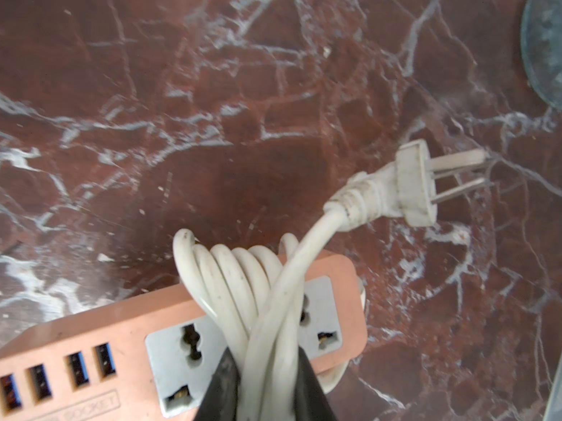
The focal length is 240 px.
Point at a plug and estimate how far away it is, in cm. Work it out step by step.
Pixel: (394, 193)
Edge pixels: (393, 161), (431, 224)
Apparent size = sqrt((431 - 393)**2 + (224 - 161)**2) = 74 px
True size ~ 2.8 cm
Distance = focal length * true size / apparent size = 240 * 2.8 / 74 = 9.1 cm
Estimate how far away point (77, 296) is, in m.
0.16
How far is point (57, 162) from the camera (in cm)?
14.9
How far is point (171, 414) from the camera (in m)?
0.10
